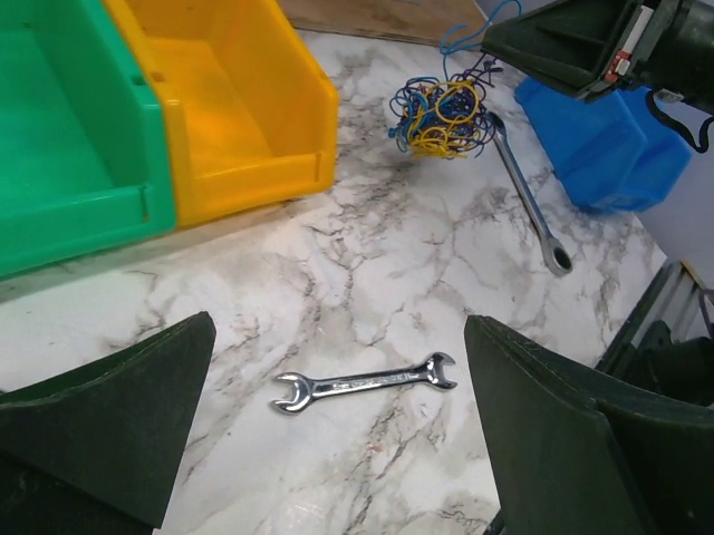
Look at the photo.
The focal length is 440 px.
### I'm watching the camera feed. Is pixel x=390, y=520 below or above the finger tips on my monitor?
below

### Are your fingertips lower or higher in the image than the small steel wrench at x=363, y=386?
higher

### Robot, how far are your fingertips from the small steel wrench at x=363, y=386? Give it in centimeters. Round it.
approx 15 cm

